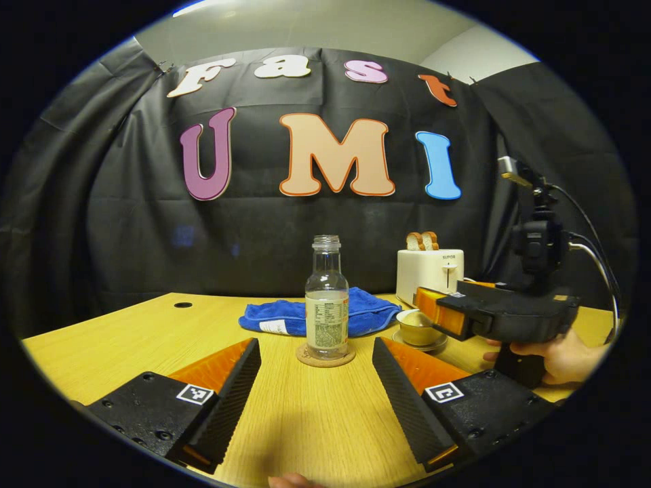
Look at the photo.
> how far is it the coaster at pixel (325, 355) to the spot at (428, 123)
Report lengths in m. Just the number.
0.855
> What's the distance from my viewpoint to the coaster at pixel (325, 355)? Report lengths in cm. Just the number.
27.8
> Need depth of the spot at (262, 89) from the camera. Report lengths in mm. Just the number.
551
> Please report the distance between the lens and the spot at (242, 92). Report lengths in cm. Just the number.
54.4
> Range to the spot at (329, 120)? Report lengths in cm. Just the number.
57.5
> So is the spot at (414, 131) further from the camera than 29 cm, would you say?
Yep.
